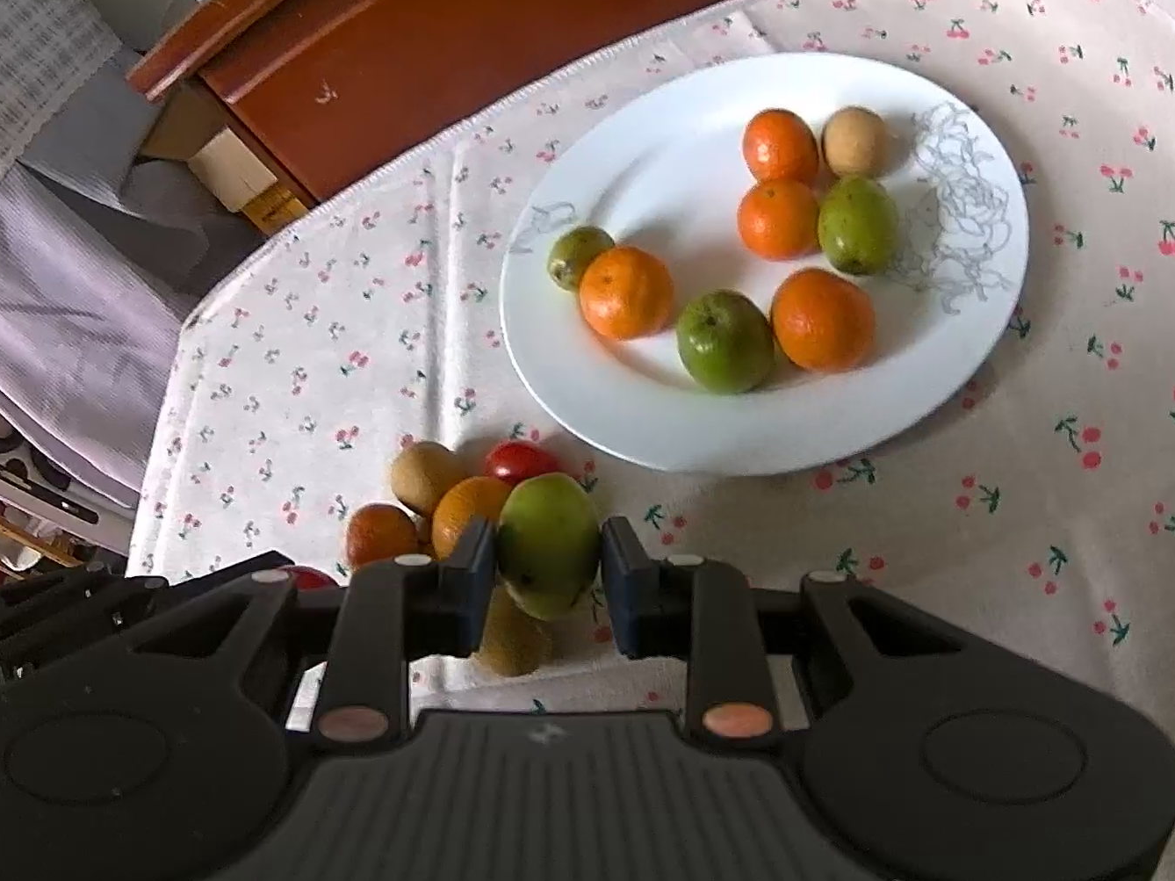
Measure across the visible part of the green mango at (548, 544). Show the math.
Physical span ≈ 3.3 cm
Endpoints: (546, 619), (550, 473)
Span in pixels = √((550 − 546)² + (619 − 473)²) = 146 px
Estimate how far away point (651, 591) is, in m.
0.098
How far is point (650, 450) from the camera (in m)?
0.195
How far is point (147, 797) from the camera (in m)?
0.040
